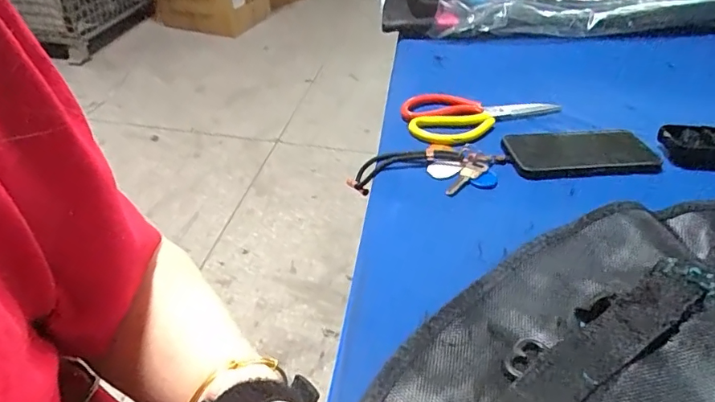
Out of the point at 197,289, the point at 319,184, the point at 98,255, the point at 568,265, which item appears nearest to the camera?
the point at 98,255

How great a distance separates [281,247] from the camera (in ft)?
5.090

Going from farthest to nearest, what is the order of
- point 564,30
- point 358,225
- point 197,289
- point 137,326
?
point 358,225
point 564,30
point 197,289
point 137,326

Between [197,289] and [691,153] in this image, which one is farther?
[691,153]

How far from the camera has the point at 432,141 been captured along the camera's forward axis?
0.590m

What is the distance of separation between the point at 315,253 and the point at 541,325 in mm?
1183

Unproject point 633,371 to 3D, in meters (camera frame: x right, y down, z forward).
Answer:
(0.192, 0.118, 0.342)

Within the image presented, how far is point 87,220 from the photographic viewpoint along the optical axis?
26.5 cm

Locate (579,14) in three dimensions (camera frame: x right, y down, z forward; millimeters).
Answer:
(395, -331, 875)

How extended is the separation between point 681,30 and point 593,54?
0.234 metres

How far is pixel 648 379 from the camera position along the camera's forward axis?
33.7 cm

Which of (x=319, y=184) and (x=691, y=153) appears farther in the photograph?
(x=319, y=184)

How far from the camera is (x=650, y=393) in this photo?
1.082 ft

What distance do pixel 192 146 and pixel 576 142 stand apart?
63.75 inches

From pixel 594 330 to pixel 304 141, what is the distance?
1.732 meters

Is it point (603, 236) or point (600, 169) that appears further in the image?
point (600, 169)

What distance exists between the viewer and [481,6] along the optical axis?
855mm

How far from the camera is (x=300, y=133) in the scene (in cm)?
207.1

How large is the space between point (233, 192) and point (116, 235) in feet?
4.996

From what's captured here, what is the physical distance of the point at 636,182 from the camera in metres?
0.542

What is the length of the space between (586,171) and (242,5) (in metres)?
2.556

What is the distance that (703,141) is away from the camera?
1.890 feet

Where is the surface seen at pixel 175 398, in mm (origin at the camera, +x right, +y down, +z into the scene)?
(-106, 115, 287)
